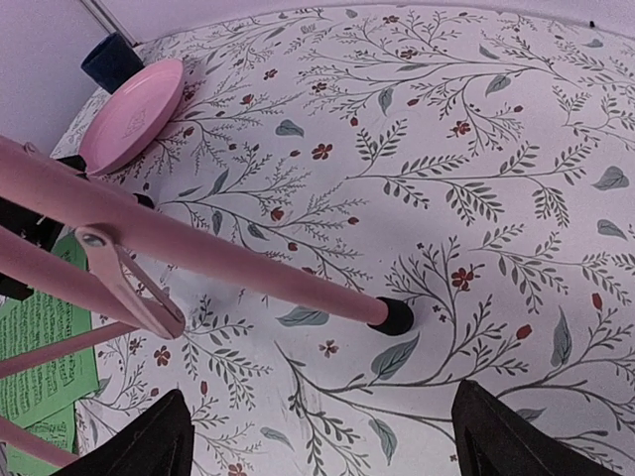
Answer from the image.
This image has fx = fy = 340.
[request] How much distance lies between the spot at (243, 215) and the spot at (476, 190), point to point (centimeters)? A rough figure will do.
[reply] ~17 cm
[request] Which is at less depth: the spot at (160, 247) or the spot at (243, 215)?
[reply] the spot at (160, 247)
[request] Which one is closer up, the spot at (545, 427) or the spot at (278, 249)?
[reply] the spot at (545, 427)
[request] What's the length of the vector from the spot at (545, 427) to the spot at (138, 189) (centimeters)? A rough figure will do.
[reply] ~40 cm
[request] What's the spatial distance between the spot at (562, 308) and the spot at (278, 249) (centimeters)? A rough figure will do.
[reply] ~19 cm
[request] Is the spot at (562, 308) farther from the camera than the spot at (138, 189)? Reply YES or NO.
[reply] NO
